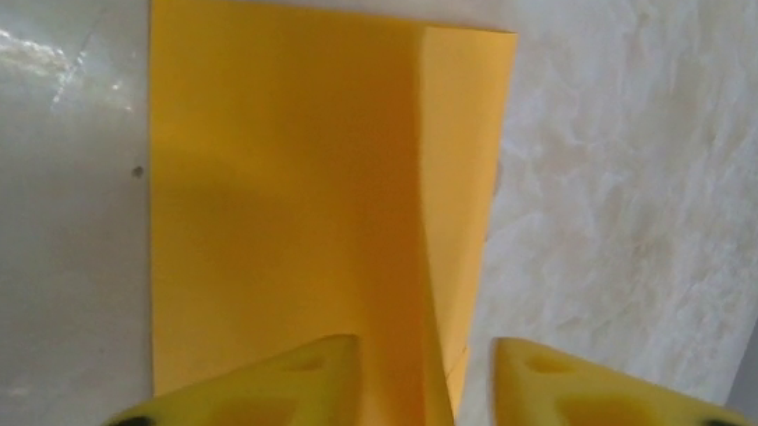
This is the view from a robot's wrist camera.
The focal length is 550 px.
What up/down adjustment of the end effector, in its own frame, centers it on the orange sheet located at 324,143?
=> 29 mm up.
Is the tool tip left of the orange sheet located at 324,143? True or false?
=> False.
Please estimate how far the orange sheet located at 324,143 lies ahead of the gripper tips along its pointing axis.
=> Around 28 mm.
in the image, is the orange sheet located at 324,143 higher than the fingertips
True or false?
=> True.
